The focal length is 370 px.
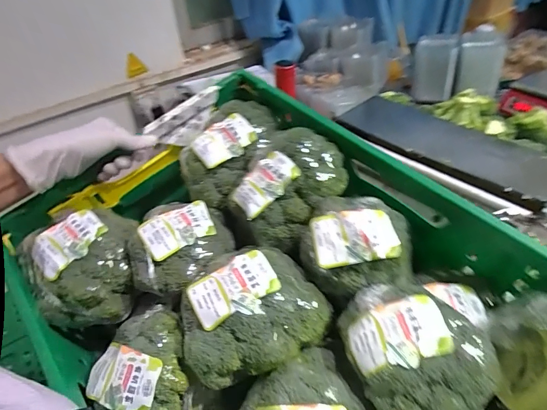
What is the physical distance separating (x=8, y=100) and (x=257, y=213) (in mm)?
1082

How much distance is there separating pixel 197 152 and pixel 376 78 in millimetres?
928

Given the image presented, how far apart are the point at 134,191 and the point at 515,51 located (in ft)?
5.409

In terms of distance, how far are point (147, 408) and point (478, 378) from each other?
0.261 meters

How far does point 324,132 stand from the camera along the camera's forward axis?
1.453 feet

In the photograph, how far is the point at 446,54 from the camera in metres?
1.175

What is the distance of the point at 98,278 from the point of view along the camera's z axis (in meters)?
0.387

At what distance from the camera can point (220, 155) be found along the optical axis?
1.527 feet

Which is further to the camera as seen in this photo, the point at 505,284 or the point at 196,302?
the point at 505,284

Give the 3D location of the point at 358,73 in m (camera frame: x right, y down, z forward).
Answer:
(0.284, -0.441, 1.235)

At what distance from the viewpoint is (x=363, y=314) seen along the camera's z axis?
0.319m

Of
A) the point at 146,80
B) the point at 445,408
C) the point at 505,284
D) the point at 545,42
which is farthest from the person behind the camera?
the point at 545,42

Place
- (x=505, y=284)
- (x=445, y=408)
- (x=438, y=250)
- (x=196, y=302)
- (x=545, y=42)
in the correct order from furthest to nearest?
(x=545, y=42), (x=438, y=250), (x=505, y=284), (x=196, y=302), (x=445, y=408)

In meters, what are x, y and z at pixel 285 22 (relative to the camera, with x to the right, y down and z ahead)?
(0.041, -0.632, 1.281)

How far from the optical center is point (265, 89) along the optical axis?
0.517 metres

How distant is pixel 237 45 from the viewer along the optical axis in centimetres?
138.7

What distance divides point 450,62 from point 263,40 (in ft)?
2.082

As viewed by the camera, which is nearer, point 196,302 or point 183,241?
point 196,302

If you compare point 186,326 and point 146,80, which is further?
point 146,80

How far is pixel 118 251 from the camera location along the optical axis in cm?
40.7

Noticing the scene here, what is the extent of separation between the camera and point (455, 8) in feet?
6.261

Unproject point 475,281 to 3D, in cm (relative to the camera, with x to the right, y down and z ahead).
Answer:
(21.3, 8.1, 38.9)

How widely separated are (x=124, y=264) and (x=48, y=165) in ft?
0.430
